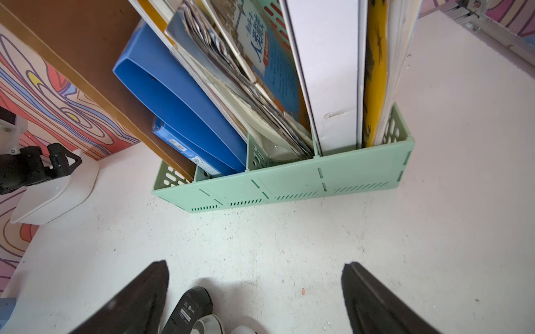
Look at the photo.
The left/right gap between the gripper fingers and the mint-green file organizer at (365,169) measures 114 millimeters to the right.
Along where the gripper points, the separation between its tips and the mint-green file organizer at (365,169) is 117 millimeters.
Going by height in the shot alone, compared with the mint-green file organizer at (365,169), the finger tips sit lower.
